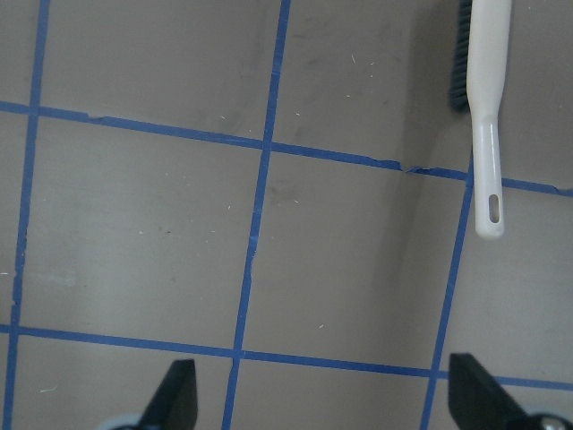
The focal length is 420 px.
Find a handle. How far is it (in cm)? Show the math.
Location: (488, 196)
Edge pixels: (485, 118), (490, 238)
Apparent size = √((490 − 485)² + (238 − 118)²) = 120 px
Real size ≈ 12.0 cm
Distance = focal length × real size / apparent size = 420 × 12.0 / 120 = 42.0 cm
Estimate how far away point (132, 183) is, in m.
0.446
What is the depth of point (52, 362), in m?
0.462
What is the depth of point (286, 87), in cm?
44.8
